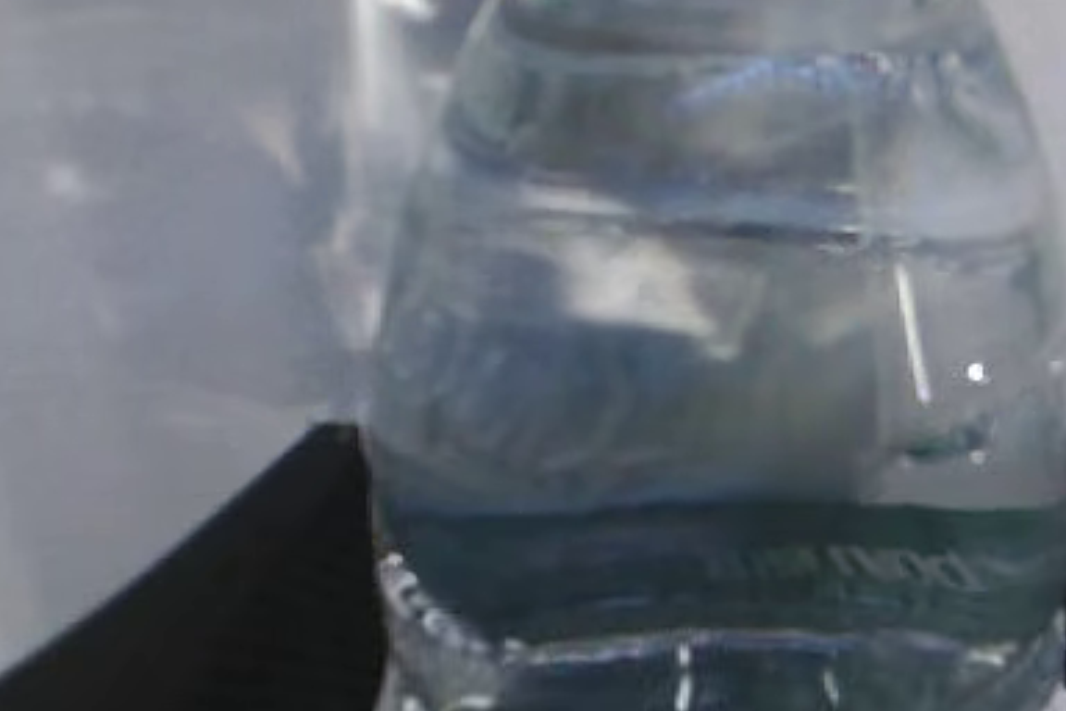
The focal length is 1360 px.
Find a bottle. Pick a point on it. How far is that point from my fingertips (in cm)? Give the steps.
Where the fingertips would meet: pixel (720, 462), depth ~ 12.1 cm
Bottle: pixel (706, 129), depth ~ 13.3 cm
Forward = object depth - fingertip depth = 13.3 - 12.1 = 1.2 cm
Right of the fingertips ~ -0.2 cm
Down from the fingertips ~ -3.0 cm
Straight-line distance = sqrt(forward**2 + right**2 + down**2) = sqrt(1.2**2 + (-0.2)**2 + (-3.0)**2) = 3.2 cm
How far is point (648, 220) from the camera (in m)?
0.134
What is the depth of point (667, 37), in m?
0.129
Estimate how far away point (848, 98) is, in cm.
13.7
